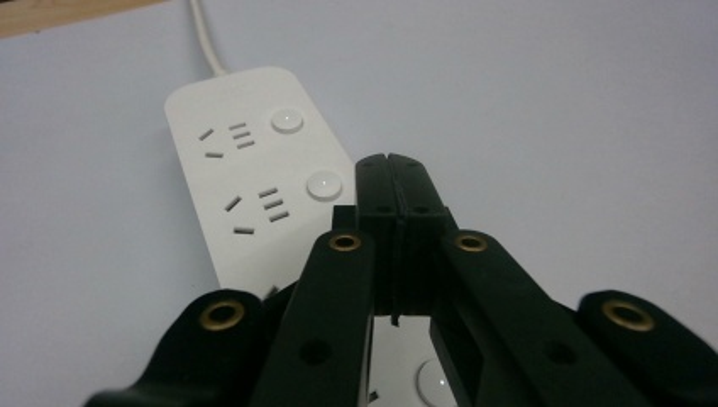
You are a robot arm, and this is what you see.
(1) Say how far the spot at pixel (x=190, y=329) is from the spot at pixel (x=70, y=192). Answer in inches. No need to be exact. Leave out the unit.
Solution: 7
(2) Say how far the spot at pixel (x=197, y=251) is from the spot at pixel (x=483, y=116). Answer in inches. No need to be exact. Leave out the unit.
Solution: 7
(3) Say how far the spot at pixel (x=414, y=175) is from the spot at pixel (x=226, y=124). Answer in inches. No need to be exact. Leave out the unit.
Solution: 4
